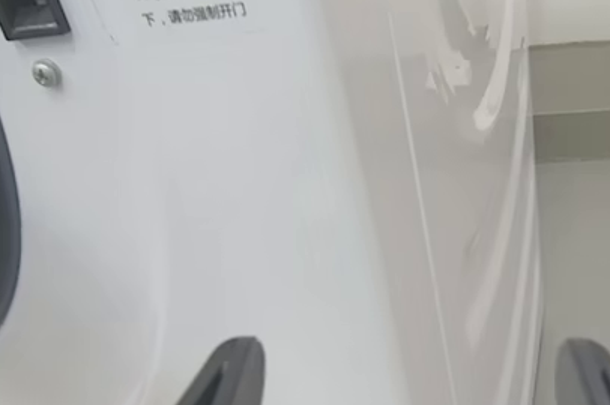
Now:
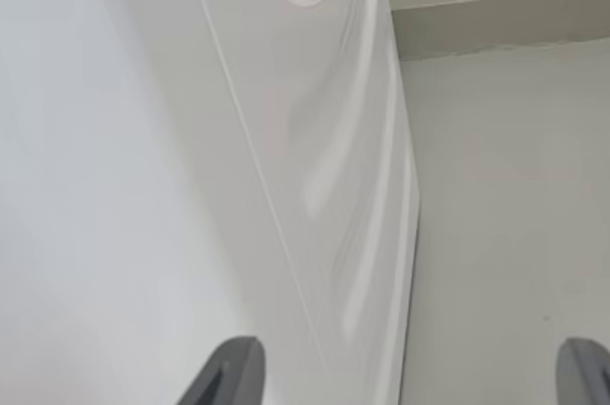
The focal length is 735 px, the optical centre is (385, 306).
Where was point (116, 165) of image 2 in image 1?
[325, 323]
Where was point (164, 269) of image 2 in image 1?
out of view
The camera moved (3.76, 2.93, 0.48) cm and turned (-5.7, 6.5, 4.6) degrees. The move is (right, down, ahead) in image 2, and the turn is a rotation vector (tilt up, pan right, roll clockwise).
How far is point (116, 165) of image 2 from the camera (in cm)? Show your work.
Same point in image 1: (325, 323)
Lens distortion: small
With the camera's turn undone = (325, 323) rotated by (5.7, -6.5, -4.6) degrees = (238, 258)
Parallax in x = 238 - 116 = 122 px
Pixels from centre = 238 - 385 = -147 px
Depth = (focal length · move right - pixels from centre · move ahead) / parallax = (735 · 3.76 - (-147) · 0.48) / 122 = (2763.6 - (-70.56)) / 122 = 2834.16 / 122 = 23.2 cm
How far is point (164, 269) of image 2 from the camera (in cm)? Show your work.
Same point in image 1: out of view, so can't triangulate
Depth by eye ≈ 26.3 cm
